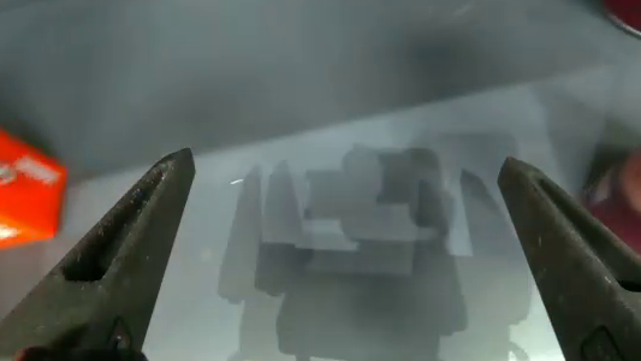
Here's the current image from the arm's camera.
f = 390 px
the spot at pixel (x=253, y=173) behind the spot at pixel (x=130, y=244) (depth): 116mm
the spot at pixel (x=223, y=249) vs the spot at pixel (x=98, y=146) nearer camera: the spot at pixel (x=223, y=249)
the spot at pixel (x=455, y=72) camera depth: 207mm
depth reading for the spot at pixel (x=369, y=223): 184mm
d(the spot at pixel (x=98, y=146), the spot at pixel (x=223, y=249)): 106mm
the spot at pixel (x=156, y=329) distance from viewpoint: 180mm
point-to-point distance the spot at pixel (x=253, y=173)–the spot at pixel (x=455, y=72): 118mm
